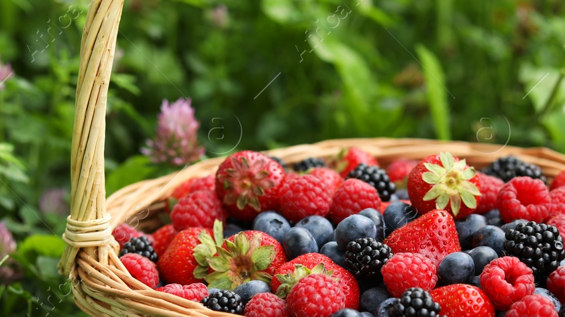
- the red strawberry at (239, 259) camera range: 456 millimeters
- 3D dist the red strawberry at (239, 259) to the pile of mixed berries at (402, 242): 68 millimeters
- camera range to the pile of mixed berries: 461 millimeters
